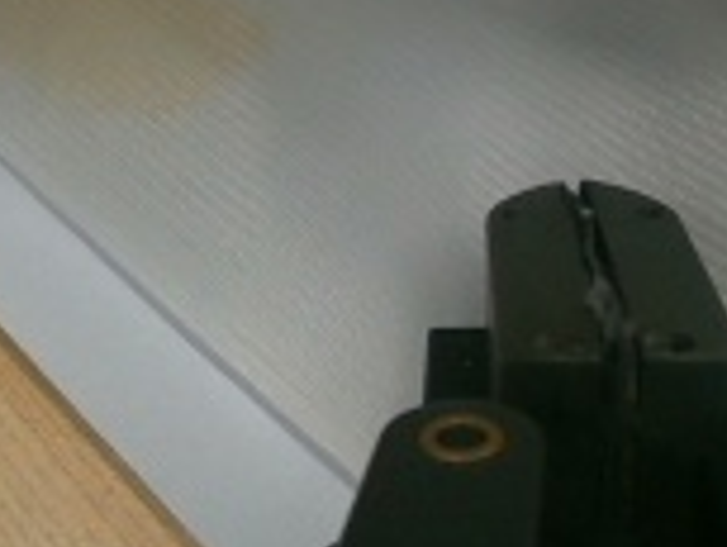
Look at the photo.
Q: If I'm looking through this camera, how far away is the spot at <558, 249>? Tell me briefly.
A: About 8.2 cm.
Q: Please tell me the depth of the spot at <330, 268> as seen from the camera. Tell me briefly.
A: Roughly 12.3 cm from the viewpoint.
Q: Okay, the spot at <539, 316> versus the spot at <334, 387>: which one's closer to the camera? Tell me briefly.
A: Looks like the spot at <539, 316>.
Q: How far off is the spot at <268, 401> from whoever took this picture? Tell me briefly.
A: 12.2 cm or so.
